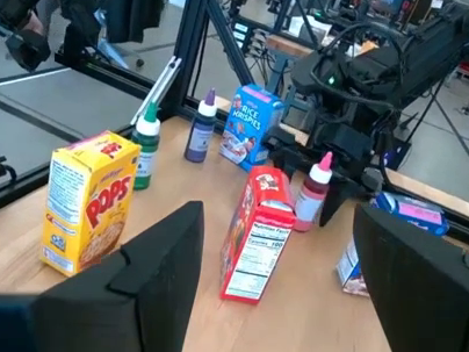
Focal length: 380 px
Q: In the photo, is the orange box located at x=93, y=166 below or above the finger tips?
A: Above.
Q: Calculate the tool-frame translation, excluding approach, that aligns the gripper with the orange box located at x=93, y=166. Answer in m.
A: Left by 0.14 metres; down by 0.06 metres.
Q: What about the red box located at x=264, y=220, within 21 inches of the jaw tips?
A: Yes.
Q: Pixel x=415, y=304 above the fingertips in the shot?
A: No.
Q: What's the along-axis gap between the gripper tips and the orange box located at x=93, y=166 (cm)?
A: About 19 centimetres.
